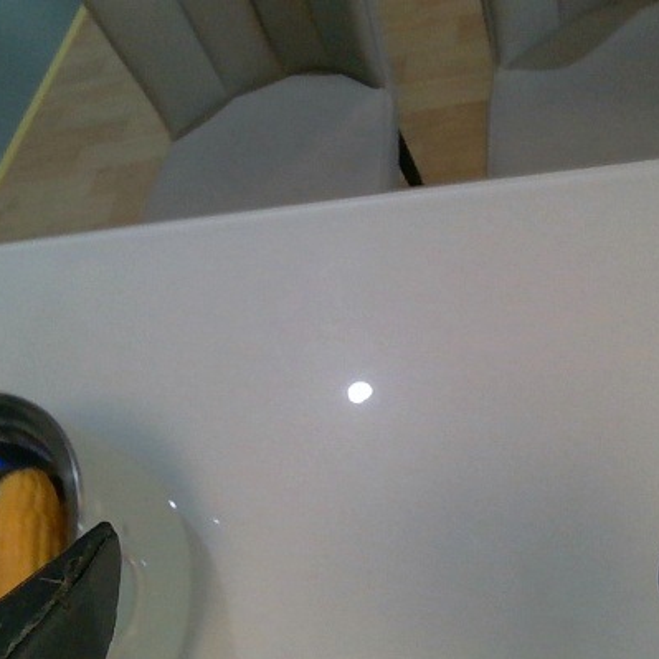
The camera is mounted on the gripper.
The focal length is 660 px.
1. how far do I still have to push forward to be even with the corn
24.0 cm
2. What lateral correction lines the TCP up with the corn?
20.1 cm left
